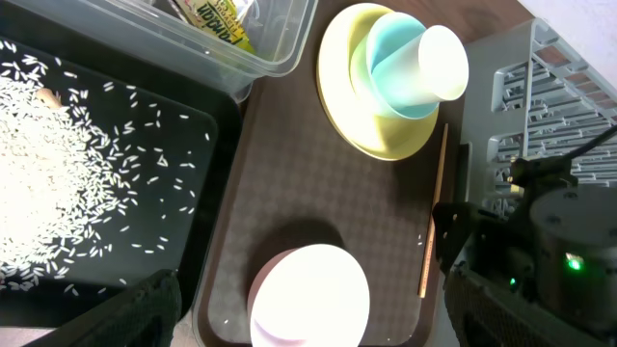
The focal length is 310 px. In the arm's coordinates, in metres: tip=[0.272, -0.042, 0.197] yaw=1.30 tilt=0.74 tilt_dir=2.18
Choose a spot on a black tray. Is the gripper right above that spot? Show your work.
Black tray: at (41, 307)
Spot straight below the gripper: (189, 230)
Offset right in the picture ≈ -0.095 m
Offset up in the picture ≈ -0.050 m
Picture right, in the arm's axes = (cos(yaw), sin(yaw)) = (cos(1.30), sin(1.30)) = (0.267, 0.964)
Picture up, in the arm's axes = (-sin(yaw), cos(yaw)) = (-0.964, 0.267)
Move = offset right * picture right + offset up * picture up = -0.095 * (0.267, 0.964) + (-0.050) * (-0.964, 0.267) = (0.023, -0.105) m
Goal = tip + move = (0.272, -0.042) + (0.023, -0.105) = (0.295, -0.147) m
Distance to move = sqrt(0.023^2 + (-0.105)^2) = 0.107 m
Lined up (within 0.02 m)? 0.107 >= 0.02, so no
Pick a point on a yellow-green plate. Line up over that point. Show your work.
Yellow-green plate: at (388, 138)
Spot straight below the gripper: (189, 230)
Offset right in the picture ≈ 0.225 m
Offset up in the picture ≈ 0.106 m
Picture right, in the arm's axes = (cos(yaw), sin(yaw)) = (cos(1.30), sin(1.30)) = (0.267, 0.964)
Picture up, in the arm's axes = (-sin(yaw), cos(yaw)) = (-0.964, 0.267)
Move = offset right * picture right + offset up * picture up = 0.225 * (0.267, 0.964) + 0.106 * (-0.964, 0.267) = (-0.042, 0.245) m
Goal = tip + move = (0.272, -0.042) + (-0.042, 0.245) = (0.230, 0.203) m
Distance to move = sqrt((-0.042)^2 + 0.245^2) = 0.249 m
Lined up already (within 0.02 m)? 0.249 >= 0.02, so no
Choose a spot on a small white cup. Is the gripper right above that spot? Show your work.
Small white cup: at (420, 76)
Spot straight below the gripper: (189, 230)
Offset right in the picture ≈ 0.187 m
Offset up in the picture ≈ 0.147 m
Picture right, in the arm's axes = (cos(yaw), sin(yaw)) = (cos(1.30), sin(1.30)) = (0.267, 0.964)
Picture up, in the arm's axes = (-sin(yaw), cos(yaw)) = (-0.964, 0.267)
Move = offset right * picture right + offset up * picture up = 0.187 * (0.267, 0.964) + 0.147 * (-0.964, 0.267) = (-0.092, 0.220) m
Goal = tip + move = (0.272, -0.042) + (-0.092, 0.220) = (0.180, 0.178) m
Distance to move = sqrt((-0.092)^2 + 0.220^2) = 0.238 m
Lined up (within 0.02 m)? 0.238 >= 0.02, so no
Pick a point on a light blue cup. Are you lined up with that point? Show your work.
Light blue cup: at (397, 28)
Spot straight below the gripper: (189, 230)
Offset right in the picture ≈ 0.206 m
Offset up in the picture ≈ 0.224 m
Picture right, in the arm's axes = (cos(yaw), sin(yaw)) = (cos(1.30), sin(1.30)) = (0.267, 0.964)
Picture up, in the arm's axes = (-sin(yaw), cos(yaw)) = (-0.964, 0.267)
Move = offset right * picture right + offset up * picture up = 0.206 * (0.267, 0.964) + 0.224 * (-0.964, 0.267) = (-0.161, 0.258) m
Goal = tip + move = (0.272, -0.042) + (-0.161, 0.258) = (0.111, 0.216) m
Distance to move = sqrt((-0.161)^2 + 0.258^2) = 0.304 m
Lined up (within 0.02 m)? 0.304 >= 0.02, so no
